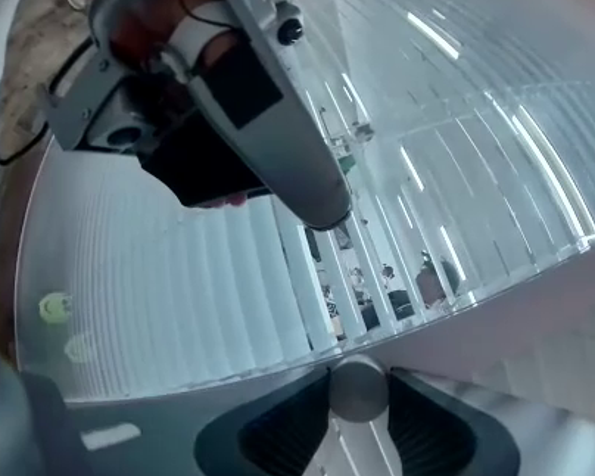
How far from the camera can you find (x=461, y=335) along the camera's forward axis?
89mm

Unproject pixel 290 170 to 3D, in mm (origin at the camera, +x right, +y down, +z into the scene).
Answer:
(-3, -25, 84)

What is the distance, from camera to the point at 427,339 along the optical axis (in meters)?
0.095

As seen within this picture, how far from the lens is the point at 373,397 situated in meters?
0.086

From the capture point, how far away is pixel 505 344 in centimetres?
7.9

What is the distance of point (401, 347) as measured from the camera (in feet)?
0.323

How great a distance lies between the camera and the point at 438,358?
0.090 meters

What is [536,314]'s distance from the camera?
0.075 m

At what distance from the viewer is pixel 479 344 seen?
0.084m

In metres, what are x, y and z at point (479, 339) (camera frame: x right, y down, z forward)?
(0.095, 0.055, 0.085)

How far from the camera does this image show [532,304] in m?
0.077

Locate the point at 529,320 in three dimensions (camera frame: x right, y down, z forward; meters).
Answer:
(0.129, 0.046, 0.076)
